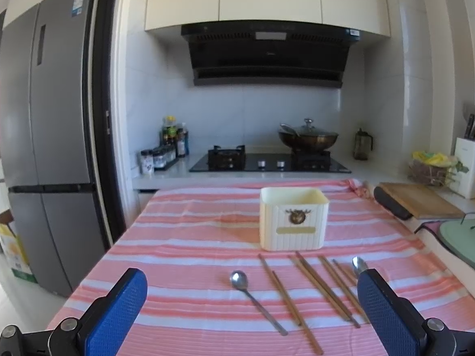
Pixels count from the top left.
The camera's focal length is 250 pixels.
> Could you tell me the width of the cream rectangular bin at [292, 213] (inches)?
The cream rectangular bin at [292, 213]: about 6.4 in.
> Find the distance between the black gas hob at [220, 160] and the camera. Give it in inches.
The camera is 48.9 in from the black gas hob at [220, 160].
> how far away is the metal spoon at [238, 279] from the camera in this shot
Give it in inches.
Roughly 19.0 in from the viewpoint.
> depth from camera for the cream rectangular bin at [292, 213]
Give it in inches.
It's roughly 22.6 in from the lens.
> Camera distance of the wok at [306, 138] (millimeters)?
1146 mm from the camera.
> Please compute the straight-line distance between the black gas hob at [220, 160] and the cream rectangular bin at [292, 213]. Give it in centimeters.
The distance is about 74.9 cm.
